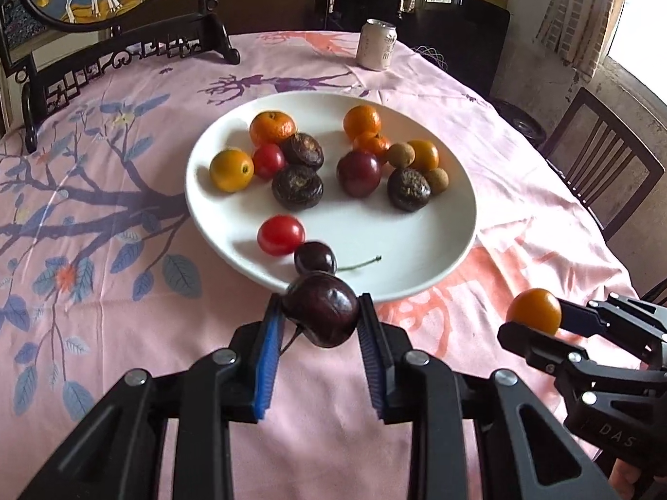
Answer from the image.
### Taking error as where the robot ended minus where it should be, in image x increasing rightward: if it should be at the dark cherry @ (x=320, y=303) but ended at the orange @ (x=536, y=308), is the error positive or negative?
positive

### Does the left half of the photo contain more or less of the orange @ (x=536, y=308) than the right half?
less

